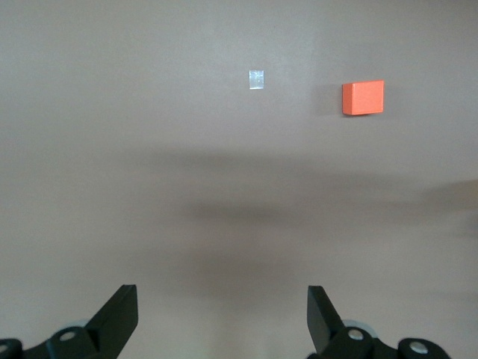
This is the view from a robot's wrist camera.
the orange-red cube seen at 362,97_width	6.1 cm
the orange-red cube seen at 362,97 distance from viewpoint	45.3 cm
